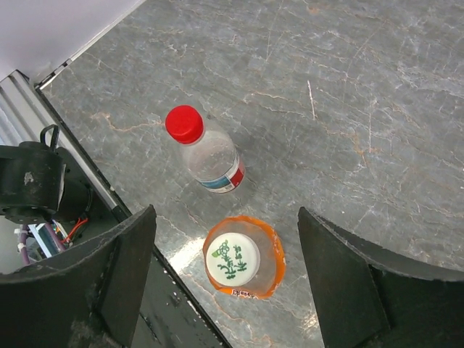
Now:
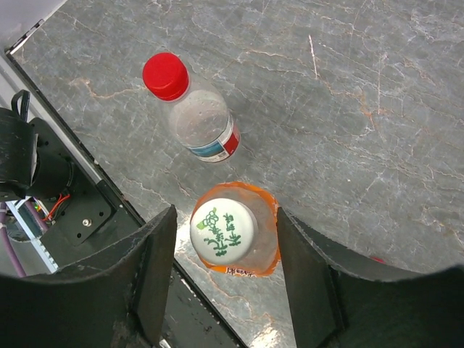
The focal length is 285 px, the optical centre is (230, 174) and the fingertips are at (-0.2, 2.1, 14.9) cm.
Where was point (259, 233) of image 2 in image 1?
[261, 261]
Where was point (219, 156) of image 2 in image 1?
[225, 188]
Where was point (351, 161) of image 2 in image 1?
[345, 194]
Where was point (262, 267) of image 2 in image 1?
[262, 290]
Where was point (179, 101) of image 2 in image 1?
[194, 144]
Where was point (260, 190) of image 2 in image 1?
[262, 223]
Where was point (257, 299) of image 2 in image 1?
[257, 322]
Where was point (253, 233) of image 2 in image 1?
[256, 261]
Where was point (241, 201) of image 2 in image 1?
[247, 235]
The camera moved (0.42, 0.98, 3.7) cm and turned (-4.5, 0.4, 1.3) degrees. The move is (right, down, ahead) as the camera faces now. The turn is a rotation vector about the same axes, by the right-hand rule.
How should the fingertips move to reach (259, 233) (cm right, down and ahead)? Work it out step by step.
Match in image 1: (261, 261)
Lens distortion: small
Without the rotation = (261, 261) rotated by (4.5, -0.4, -1.3) degrees = (260, 236)
Disparity in y = 236 - 233 = 3 px, too small to triangulate
Depth ≈ 14.3 cm
Right of the camera = (x - centre x) * depth / focal length = (259 - 230) * 14.3 / 285 = 1.5 cm
Down from the camera = (y - centre y) * depth / focal length = (233 - 174) * 14.3 / 285 = 3.0 cm
Offset = (right, down, depth) - fingertips = (1.5, 3.0, 14.3) - (-0.2, 2.1, 14.9) = (1.7, 0.9, -0.6) cm
Between the fingers? yes
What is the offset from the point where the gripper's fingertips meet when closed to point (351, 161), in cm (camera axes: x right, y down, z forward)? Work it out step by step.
Match in image 1: (345, 194)
Lens distortion: small
Without the rotation = (345, 194) rotated by (4.5, -0.4, -1.3) degrees = (343, 169)
Disparity in x = 343 - 351 = -8 px, too small to triangulate
Depth ≈ 34.0 cm
Right of the camera = (x - centre x) * depth / focal length = (351 - 230) * 34.0 / 285 = 14.4 cm
Down from the camera = (y - centre y) * depth / focal length = (161 - 174) * 34.0 / 285 = -1.6 cm
Offset = (right, down, depth) - fingertips = (14.4, -1.6, 34.0) - (-0.2, 2.1, 14.9) = (14.6, -3.7, 19.1) cm
Between the fingers? no
